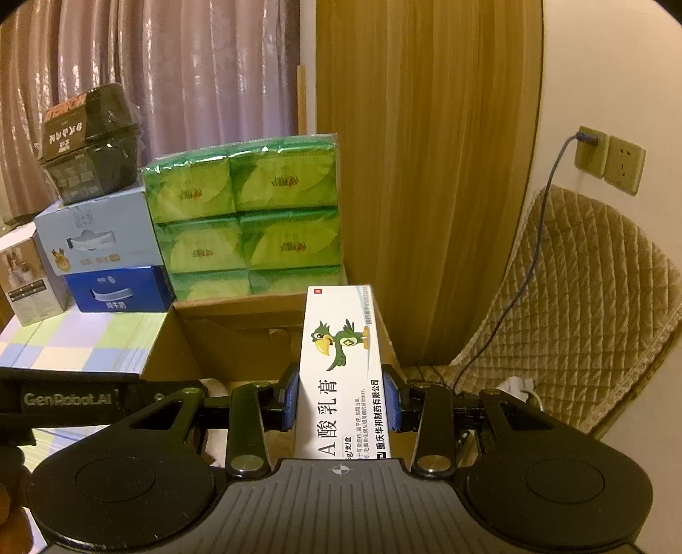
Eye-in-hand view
Depth check: which is nearer the camera, point (x=531, y=446) or point (x=455, y=117)? Answer: point (x=531, y=446)
Let me check the distance from point (x=226, y=379) to point (x=455, y=117). [metres] Leave out the unit. Answer: 0.629
What's the depth to point (x=401, y=92)? [metres] Leave out the unit. Answer: 0.512
